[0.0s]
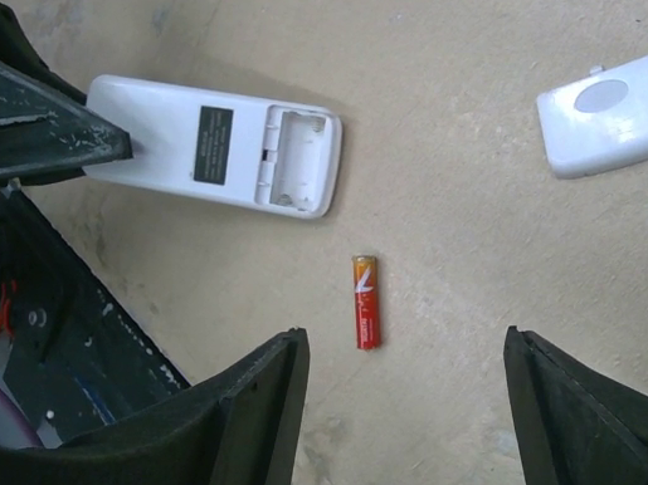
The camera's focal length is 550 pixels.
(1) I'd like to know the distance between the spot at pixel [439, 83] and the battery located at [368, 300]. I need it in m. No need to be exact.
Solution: The distance of the spot at pixel [439, 83] from the battery located at [368, 300] is about 0.10 m.
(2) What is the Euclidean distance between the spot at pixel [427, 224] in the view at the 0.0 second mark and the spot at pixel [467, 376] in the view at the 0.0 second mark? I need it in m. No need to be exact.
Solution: The 3D distance between the spot at pixel [427, 224] in the view at the 0.0 second mark and the spot at pixel [467, 376] in the view at the 0.0 second mark comes to 0.07 m.
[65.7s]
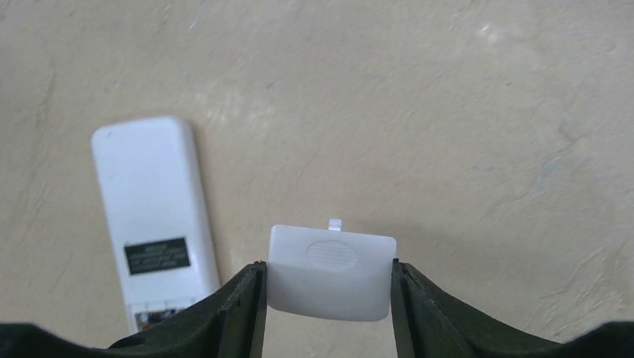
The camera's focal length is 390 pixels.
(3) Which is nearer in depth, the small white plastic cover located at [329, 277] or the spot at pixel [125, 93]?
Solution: Of the spot at pixel [125, 93] and the small white plastic cover located at [329, 277], the one nearer the lens is the small white plastic cover located at [329, 277].
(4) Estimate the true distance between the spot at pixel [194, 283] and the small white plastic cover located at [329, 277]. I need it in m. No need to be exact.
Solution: Taking depth into account, the spot at pixel [194, 283] and the small white plastic cover located at [329, 277] are 0.10 m apart.
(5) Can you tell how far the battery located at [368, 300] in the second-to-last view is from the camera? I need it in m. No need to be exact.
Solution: The camera depth at the battery located at [368, 300] in the second-to-last view is 0.25 m.
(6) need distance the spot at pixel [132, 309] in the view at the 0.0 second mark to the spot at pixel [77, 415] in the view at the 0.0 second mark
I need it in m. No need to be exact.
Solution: The distance separating the spot at pixel [132, 309] in the view at the 0.0 second mark and the spot at pixel [77, 415] in the view at the 0.0 second mark is roughly 0.09 m.
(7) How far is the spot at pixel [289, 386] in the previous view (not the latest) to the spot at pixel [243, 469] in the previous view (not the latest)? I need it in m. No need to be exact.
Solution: The estimated distance from the spot at pixel [243, 469] in the previous view (not the latest) to the spot at pixel [289, 386] in the previous view (not the latest) is 0.03 m.
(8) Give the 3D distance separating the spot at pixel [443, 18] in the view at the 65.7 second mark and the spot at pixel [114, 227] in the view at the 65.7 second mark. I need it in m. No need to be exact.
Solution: From the spot at pixel [443, 18] in the view at the 65.7 second mark to the spot at pixel [114, 227] in the view at the 65.7 second mark it is 0.21 m.
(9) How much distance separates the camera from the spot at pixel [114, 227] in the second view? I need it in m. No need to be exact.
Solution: The distance between the lens and the spot at pixel [114, 227] in the second view is 0.22 m.
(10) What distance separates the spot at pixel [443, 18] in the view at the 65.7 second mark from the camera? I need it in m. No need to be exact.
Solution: The spot at pixel [443, 18] in the view at the 65.7 second mark has a depth from the camera of 0.20 m.
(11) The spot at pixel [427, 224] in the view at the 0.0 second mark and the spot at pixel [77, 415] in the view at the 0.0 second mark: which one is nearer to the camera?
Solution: When the spot at pixel [427, 224] in the view at the 0.0 second mark and the spot at pixel [77, 415] in the view at the 0.0 second mark are compared by distance to the camera, the closer is the spot at pixel [427, 224] in the view at the 0.0 second mark.
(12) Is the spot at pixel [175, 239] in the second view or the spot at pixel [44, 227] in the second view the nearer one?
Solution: Weighing the spot at pixel [175, 239] in the second view against the spot at pixel [44, 227] in the second view for camera distance, the nearer is the spot at pixel [175, 239] in the second view.
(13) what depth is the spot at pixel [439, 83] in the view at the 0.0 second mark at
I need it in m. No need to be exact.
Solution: Looking through the camera, the spot at pixel [439, 83] in the view at the 0.0 second mark is about 0.24 m away.
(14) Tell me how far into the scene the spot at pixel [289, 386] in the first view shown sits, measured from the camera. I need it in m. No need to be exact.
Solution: The estimated depth of the spot at pixel [289, 386] in the first view shown from the camera is 0.12 m.
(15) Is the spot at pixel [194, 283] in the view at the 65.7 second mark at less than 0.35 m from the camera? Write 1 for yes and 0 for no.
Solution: 1
